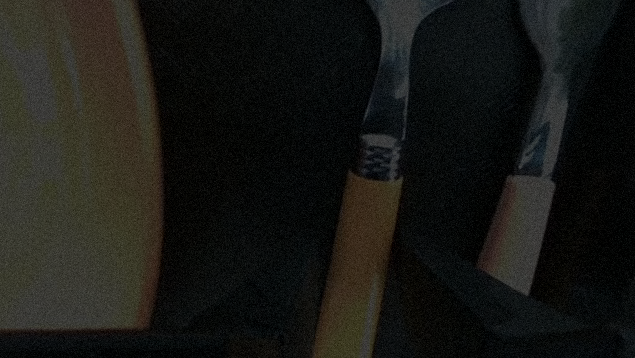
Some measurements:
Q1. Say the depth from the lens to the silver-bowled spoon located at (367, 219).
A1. about 96 millimeters

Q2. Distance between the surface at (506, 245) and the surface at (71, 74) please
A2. about 111 millimeters

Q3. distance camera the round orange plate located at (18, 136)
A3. about 100 millimeters

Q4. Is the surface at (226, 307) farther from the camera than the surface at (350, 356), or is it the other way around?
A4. the surface at (350, 356)

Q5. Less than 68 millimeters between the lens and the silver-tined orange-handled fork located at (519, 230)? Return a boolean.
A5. false

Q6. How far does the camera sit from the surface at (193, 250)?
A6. about 113 millimeters

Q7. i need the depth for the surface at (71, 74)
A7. about 95 millimeters

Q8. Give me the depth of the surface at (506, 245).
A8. about 96 millimeters

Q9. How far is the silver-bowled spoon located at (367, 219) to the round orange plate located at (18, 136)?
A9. about 88 millimeters

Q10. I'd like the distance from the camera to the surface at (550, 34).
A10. about 86 millimeters

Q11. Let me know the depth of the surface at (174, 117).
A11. about 100 millimeters

